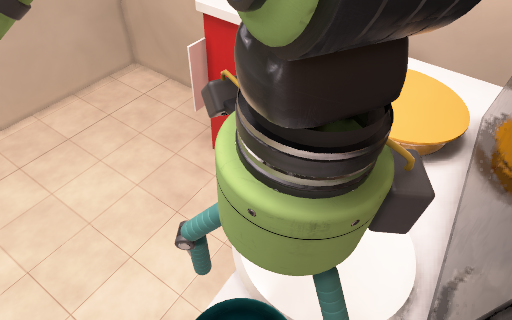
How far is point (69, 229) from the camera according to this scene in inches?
59.38

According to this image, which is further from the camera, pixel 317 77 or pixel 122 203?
pixel 122 203

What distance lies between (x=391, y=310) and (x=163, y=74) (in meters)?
2.372

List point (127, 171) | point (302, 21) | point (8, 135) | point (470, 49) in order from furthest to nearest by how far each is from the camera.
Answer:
point (8, 135), point (127, 171), point (470, 49), point (302, 21)

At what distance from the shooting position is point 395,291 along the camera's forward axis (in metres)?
0.452

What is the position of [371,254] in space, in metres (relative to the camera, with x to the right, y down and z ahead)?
(0.179, 0.146, 0.490)

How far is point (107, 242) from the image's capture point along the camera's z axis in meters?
1.472

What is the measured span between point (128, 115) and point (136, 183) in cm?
60.9

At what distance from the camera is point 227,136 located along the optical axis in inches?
5.75

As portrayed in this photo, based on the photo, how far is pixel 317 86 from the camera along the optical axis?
0.100m

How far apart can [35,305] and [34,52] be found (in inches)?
57.46

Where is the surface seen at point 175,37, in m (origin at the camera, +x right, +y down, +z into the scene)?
(-0.541, -0.823, 2.123)

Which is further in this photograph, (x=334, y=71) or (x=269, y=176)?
(x=269, y=176)

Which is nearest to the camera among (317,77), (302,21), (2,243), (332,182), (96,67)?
(302,21)

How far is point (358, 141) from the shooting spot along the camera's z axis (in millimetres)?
111

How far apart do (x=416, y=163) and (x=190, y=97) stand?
2.236 metres

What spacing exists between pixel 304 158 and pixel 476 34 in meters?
1.421

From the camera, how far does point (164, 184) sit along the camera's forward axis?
172.2 centimetres

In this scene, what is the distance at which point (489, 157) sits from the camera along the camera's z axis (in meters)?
0.513

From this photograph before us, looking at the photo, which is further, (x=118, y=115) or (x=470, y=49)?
(x=118, y=115)

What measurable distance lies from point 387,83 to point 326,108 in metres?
0.026

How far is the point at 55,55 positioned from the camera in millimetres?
2017

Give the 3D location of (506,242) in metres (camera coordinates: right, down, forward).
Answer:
(0.249, 0.082, 0.314)
